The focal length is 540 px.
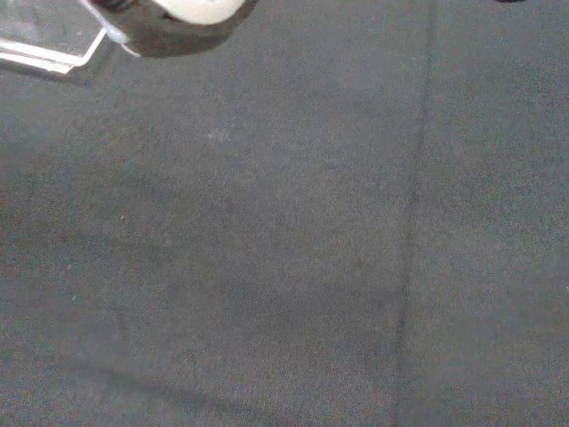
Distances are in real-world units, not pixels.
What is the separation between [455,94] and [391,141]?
63 millimetres

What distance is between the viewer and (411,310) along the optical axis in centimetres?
25.9

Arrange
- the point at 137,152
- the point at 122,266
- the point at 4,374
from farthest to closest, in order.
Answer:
the point at 137,152, the point at 122,266, the point at 4,374

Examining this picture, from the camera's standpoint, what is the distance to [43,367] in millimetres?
225

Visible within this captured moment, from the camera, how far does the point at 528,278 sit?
278 millimetres

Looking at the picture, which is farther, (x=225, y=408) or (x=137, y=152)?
(x=137, y=152)

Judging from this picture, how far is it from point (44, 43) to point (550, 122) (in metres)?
0.312

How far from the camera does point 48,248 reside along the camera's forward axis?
0.833 feet

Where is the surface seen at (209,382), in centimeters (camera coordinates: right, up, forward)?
(-3.3, -7.1, 22.9)

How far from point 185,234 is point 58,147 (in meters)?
0.085

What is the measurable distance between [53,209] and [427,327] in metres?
0.187

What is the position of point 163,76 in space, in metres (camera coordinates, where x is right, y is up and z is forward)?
(-0.073, 0.081, 0.323)

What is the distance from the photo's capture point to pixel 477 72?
0.361m

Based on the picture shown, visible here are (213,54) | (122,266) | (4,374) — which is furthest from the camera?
(213,54)

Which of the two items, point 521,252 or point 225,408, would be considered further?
point 521,252

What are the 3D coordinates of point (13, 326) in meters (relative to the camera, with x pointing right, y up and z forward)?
(-0.116, -0.048, 0.232)

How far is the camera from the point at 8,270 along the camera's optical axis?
24.6cm

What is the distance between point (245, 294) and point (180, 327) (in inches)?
1.30

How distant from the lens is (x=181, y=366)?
231 mm

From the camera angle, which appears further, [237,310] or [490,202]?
[490,202]

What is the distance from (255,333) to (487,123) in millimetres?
198

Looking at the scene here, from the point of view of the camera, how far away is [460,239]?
0.938ft

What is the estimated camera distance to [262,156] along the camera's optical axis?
0.983 feet
